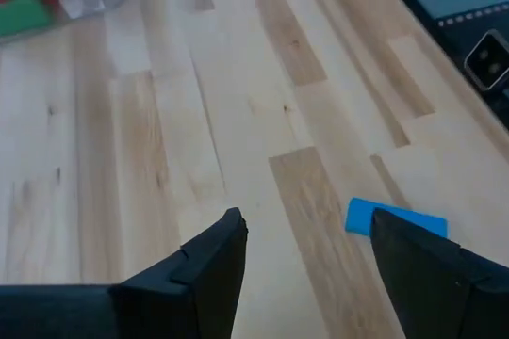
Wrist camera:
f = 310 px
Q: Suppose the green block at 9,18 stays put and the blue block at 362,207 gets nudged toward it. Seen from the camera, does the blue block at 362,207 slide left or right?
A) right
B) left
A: B)
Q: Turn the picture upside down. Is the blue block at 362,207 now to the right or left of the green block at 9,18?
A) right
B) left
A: B)
